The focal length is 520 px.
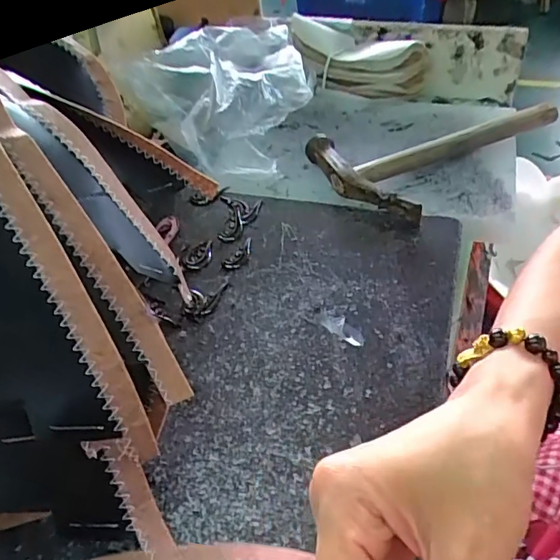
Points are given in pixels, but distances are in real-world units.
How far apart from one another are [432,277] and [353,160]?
189mm

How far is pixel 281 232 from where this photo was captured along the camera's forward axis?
45.4 centimetres

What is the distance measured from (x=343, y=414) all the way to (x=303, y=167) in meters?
0.279

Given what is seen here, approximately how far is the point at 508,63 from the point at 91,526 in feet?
2.086

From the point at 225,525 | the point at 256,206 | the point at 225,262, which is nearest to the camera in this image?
the point at 225,525

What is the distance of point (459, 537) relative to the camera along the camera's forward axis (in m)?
0.164

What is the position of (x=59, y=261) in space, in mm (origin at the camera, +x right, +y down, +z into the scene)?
(-107, -9, 251)

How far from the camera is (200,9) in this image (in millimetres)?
624

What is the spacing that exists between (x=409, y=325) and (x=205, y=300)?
0.155m

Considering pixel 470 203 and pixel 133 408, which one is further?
pixel 470 203

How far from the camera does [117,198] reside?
318 millimetres

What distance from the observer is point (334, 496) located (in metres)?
0.171

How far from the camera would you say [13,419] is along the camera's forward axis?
24.1 centimetres

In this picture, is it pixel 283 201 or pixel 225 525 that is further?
pixel 283 201

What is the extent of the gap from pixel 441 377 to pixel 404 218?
15.9 cm

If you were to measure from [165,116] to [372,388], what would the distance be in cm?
35.3

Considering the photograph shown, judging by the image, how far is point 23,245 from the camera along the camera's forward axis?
0.809ft

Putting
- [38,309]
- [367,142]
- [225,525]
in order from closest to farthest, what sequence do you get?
[38,309]
[225,525]
[367,142]

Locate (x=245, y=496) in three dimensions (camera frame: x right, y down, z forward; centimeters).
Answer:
(-2.0, 12.5, 30.0)

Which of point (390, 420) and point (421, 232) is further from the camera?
point (421, 232)

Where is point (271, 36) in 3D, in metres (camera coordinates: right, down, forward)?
(-0.009, -0.255, 0.543)

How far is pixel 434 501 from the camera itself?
0.168m

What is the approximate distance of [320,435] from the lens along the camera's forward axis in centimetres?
32.1
